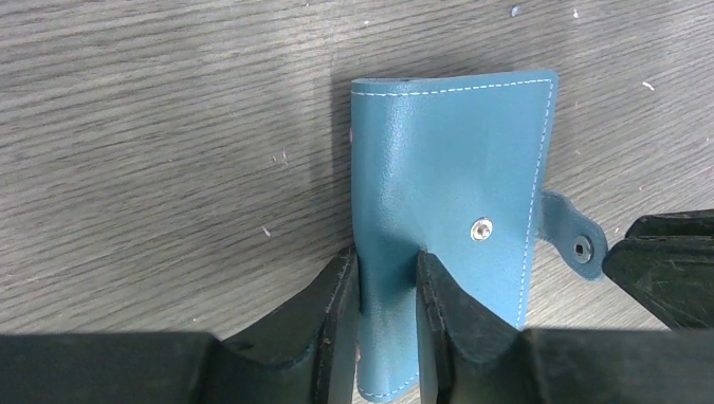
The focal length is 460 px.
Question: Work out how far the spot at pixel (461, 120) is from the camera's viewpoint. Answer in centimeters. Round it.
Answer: 13 cm

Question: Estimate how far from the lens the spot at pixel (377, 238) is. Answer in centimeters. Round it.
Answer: 13 cm

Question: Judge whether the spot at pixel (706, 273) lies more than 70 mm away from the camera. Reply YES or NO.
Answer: YES

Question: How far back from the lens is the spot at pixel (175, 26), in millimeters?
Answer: 112 mm

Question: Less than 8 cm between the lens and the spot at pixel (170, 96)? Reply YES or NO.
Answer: NO

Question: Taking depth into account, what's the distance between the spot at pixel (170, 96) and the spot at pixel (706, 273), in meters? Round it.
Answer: 0.15 m

